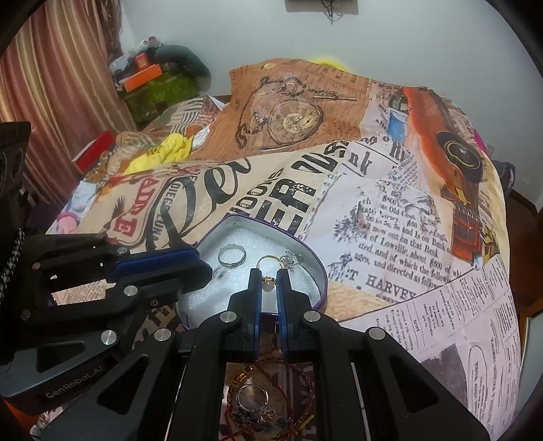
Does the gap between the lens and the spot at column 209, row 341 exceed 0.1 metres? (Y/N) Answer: N
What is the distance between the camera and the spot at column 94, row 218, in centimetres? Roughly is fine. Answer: 26
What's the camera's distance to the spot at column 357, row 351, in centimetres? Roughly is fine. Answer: 6
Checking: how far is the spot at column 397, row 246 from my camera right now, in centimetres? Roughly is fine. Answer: 16
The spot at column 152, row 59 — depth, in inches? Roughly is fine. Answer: 37
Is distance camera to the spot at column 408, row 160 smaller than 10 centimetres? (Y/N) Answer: N
